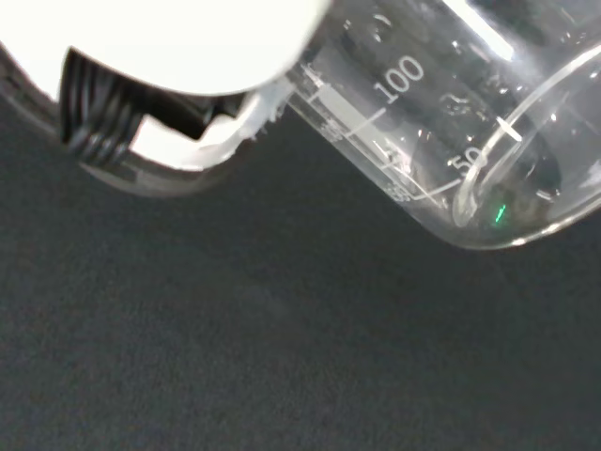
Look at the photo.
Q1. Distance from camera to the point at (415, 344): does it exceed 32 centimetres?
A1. No

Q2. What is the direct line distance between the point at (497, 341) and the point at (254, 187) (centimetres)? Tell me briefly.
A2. Roughly 11.8 centimetres.

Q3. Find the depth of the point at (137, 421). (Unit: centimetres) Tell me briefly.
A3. About 23.4 centimetres.

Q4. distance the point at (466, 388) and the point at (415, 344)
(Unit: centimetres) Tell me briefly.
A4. Looks like 2.7 centimetres.

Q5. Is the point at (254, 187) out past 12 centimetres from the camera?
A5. Yes

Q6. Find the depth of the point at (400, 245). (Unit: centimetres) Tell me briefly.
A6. Maybe 23.7 centimetres.

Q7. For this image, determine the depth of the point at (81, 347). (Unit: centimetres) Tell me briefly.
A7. Roughly 23.5 centimetres from the viewpoint.

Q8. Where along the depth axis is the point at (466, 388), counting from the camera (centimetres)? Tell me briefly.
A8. 23.5 centimetres from the camera.

